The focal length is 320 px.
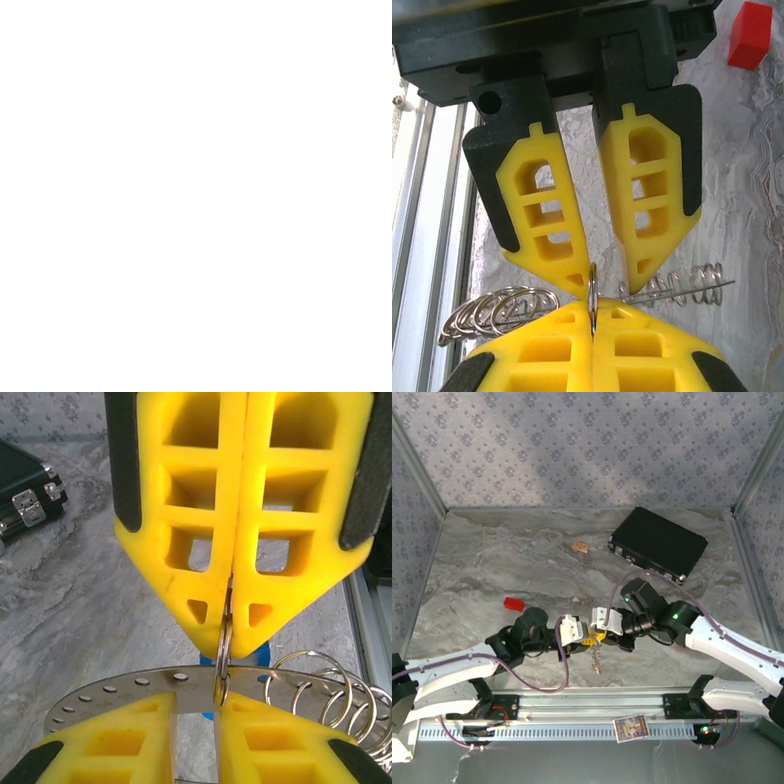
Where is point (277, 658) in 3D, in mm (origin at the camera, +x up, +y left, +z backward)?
(-56, -65, -257)

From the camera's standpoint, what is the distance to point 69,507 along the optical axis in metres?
0.437

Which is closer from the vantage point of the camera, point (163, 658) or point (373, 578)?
point (163, 658)

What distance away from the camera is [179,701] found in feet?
0.326

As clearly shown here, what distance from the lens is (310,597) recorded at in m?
0.067

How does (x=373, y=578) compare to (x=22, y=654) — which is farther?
(x=373, y=578)

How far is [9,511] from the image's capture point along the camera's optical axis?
0.362 metres

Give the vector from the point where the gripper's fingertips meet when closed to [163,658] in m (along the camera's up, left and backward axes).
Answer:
(-0.023, 0.026, -0.172)

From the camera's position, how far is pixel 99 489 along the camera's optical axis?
465mm

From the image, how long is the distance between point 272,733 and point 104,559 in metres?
0.314

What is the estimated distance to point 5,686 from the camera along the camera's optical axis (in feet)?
0.847

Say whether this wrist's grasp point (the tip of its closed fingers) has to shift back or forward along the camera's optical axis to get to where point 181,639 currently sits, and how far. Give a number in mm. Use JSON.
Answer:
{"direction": "forward", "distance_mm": 183}

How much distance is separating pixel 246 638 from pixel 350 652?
0.713ft

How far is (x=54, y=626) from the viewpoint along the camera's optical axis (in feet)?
0.974

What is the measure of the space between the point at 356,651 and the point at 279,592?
225 mm

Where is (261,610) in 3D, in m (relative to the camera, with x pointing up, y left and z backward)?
(-0.005, -0.015, -0.072)

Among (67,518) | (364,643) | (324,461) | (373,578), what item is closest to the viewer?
(324,461)

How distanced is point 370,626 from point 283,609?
24.2cm

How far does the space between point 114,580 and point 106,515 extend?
0.411 feet

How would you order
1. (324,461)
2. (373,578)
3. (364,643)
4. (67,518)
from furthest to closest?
(67,518) → (373,578) → (364,643) → (324,461)

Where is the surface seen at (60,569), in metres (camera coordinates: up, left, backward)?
(0.020, 0.150, -0.351)

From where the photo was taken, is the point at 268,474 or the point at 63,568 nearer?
the point at 268,474

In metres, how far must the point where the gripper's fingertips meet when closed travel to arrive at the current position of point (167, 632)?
0.192

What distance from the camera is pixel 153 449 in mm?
60

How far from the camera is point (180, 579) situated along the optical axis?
0.069 metres

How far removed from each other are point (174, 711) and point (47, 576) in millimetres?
306

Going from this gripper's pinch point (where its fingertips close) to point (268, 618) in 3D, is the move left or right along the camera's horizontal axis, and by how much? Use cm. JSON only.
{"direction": "right", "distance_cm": 1.7}
